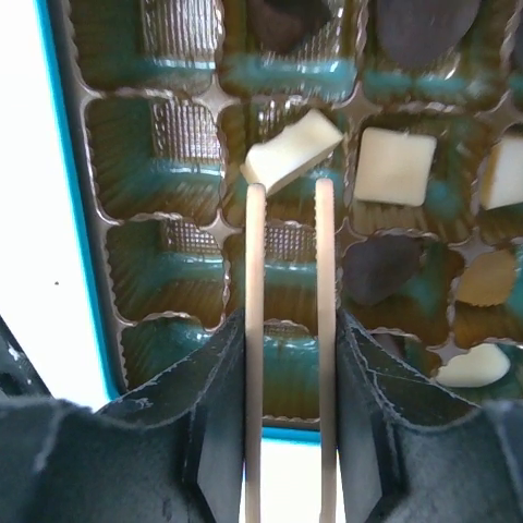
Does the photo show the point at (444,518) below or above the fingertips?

below

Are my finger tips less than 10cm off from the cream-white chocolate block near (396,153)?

yes

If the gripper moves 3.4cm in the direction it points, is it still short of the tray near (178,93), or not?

yes

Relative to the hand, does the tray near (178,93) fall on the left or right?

left

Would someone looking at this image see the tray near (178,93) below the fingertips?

no

